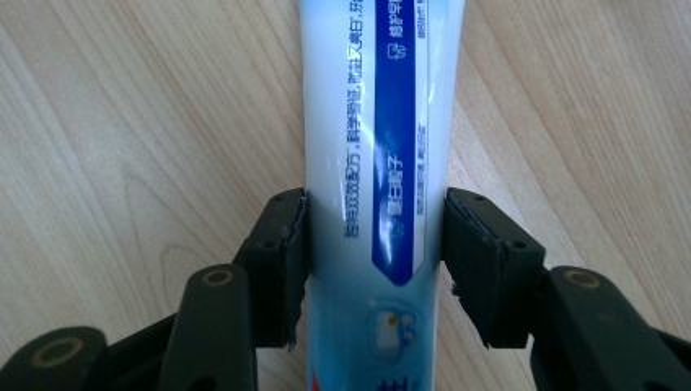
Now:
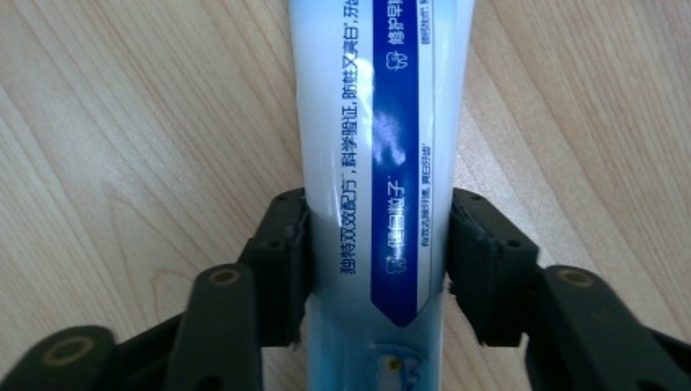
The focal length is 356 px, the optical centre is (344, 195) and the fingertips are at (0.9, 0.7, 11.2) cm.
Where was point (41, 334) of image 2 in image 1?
[53, 306]
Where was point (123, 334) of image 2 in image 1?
[125, 318]
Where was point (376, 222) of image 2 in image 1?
[377, 192]
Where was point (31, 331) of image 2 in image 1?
[43, 302]
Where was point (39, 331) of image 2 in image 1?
[51, 302]
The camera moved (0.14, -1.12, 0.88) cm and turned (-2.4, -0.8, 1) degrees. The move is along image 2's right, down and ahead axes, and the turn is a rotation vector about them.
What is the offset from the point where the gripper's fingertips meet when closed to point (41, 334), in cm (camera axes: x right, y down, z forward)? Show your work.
Match in image 1: (53, 306)
Lens distortion: small
Corrected for the turn = (53, 306) rotated by (2.4, 0.8, -1) degrees = (66, 294)
Disparity in y = 294 − 334 = -40 px
Pixels from centre = 294 − 195 = 99 px
Depth = (focal length × move down − pixels from centre × move ahead) ÷ disparity = (356 × (-1.12) − 99 × 0.88) ÷ (-40) = (-398.72 − 87.12) ÷ (-40) = -485.84 ÷ (-40) = 12.1 cm
Right of the camera ≈ -10.4 cm
Down from the camera ≈ 4.9 cm
From the fingertips = (right, down, depth) − fingertips = (-10.4, 4.9, 12.1) − (0.9, 0.7, 11.2) = (-11.3, 4.2, 0.9) cm
Between the fingers? no
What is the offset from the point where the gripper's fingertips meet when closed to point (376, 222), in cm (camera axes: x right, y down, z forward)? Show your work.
Match in image 1: (377, 192)
Lens distortion: small
Corrected for the turn = (377, 192) rotated by (2.4, 0.8, -1) degrees = (382, 176)
Disparity in y = 176 − 222 = -46 px
Pixels from centre = 176 − 195 = -19 px
Depth = (focal length × move down − pixels from centre × move ahead) ÷ disparity = (356 × (-1.12) − (-19) × 0.88) ÷ (-46) = (-398.72 − (-16.72)) ÷ (-46) = -382 ÷ (-46) = 8.3 cm
Right of the camera = (x − centre x) × depth ÷ focal length = (376 − 344) × 8.3 ÷ 356 = 0.7 cm
Down from the camera = (y − centre y) × depth ÷ focal length = (222 − 195) × 8.3 ÷ 356 = 0.6 cm
From the fingertips = (right, down, depth) − fingertips = (0.7, 0.6, 8.3) − (0.9, 0.7, 11.2) = (-0.2, -0.1, -2.9) cm
Between the fingers? maybe
